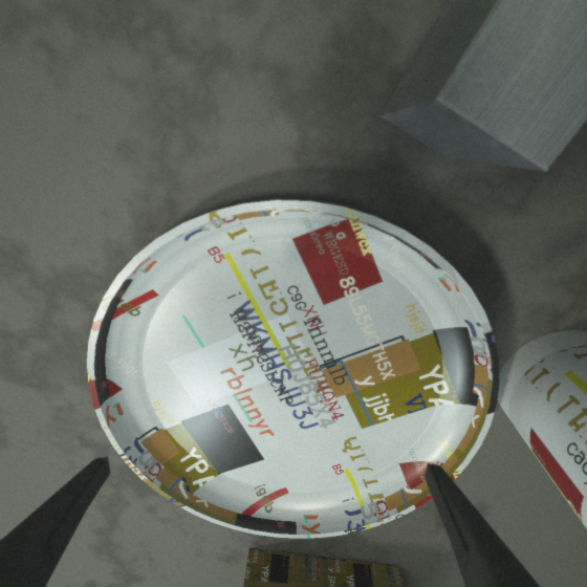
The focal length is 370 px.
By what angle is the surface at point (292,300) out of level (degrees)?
0 degrees.
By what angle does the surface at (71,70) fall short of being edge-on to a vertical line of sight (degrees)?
90 degrees.
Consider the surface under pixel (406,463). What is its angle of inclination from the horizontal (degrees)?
24 degrees.
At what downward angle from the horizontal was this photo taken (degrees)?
67 degrees.
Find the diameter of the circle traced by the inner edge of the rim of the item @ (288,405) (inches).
8 inches.
